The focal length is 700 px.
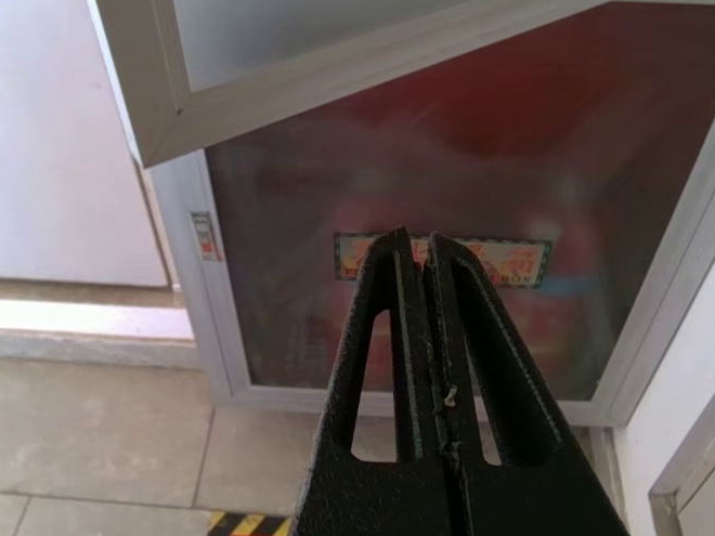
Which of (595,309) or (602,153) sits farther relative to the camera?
(595,309)

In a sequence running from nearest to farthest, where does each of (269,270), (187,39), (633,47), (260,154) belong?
(187,39), (633,47), (260,154), (269,270)

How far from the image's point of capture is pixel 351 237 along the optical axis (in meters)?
0.914

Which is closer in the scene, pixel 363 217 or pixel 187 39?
pixel 187 39

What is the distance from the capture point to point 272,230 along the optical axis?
2.996 ft

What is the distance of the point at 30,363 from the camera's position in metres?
1.467

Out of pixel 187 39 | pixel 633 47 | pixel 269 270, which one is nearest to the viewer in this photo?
pixel 187 39

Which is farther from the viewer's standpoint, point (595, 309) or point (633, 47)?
point (595, 309)

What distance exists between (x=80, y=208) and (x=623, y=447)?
3.313 feet

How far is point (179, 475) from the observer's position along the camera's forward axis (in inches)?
51.38

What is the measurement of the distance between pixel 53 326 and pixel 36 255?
17.8 centimetres

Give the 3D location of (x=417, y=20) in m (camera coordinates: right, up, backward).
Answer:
(0.036, 0.147, -0.418)

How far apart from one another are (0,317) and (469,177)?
1042 millimetres

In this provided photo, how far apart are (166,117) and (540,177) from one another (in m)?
0.552

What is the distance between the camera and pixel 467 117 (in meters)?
0.766

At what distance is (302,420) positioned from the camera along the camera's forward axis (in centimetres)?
136.6

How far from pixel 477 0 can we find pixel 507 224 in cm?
46.9

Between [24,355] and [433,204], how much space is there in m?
1.016

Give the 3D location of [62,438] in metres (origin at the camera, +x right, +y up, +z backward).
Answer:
(-0.562, -0.324, -1.353)

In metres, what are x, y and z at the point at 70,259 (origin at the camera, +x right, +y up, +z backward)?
(-0.523, 0.017, -1.303)

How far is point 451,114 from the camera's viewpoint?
76.6 centimetres

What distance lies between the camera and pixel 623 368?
1.067 meters

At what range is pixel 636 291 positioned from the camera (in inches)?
37.22
